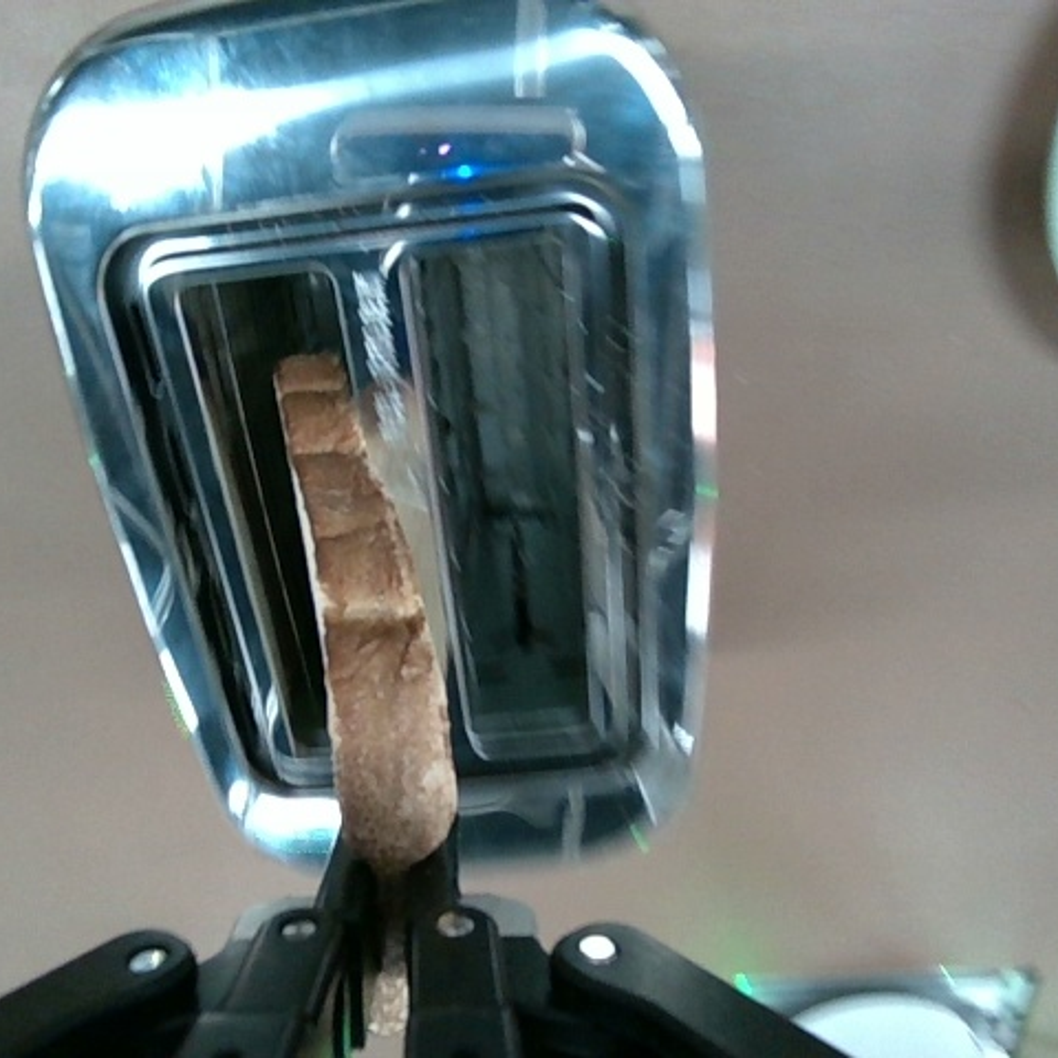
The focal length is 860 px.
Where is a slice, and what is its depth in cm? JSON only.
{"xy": [371, 662], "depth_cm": 14.5}
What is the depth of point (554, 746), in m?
0.252
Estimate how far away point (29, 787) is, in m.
0.504
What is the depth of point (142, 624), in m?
0.448
